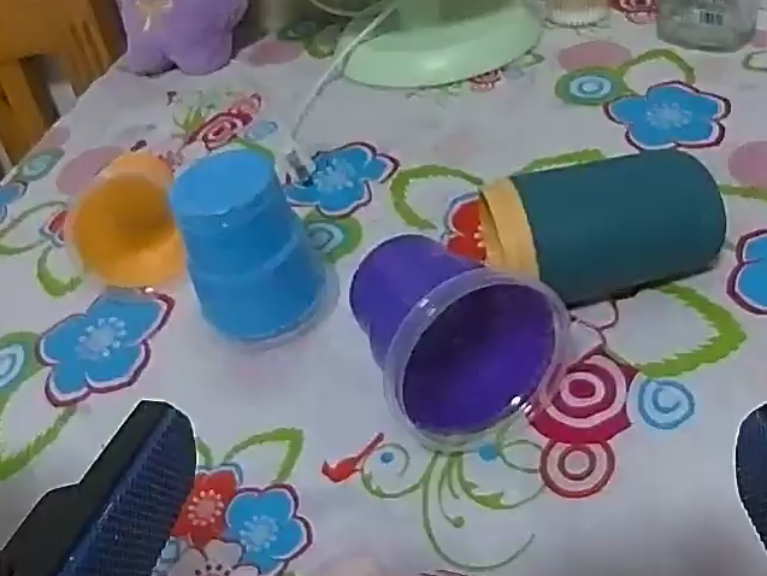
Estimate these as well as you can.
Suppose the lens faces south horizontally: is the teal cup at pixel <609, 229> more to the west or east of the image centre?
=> West
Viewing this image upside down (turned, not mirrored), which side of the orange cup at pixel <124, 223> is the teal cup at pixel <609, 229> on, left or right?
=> Left
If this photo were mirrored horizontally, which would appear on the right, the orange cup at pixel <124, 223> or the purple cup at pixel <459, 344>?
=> The orange cup
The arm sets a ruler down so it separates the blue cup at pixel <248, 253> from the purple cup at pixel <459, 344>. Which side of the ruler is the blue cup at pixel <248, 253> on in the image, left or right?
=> Left
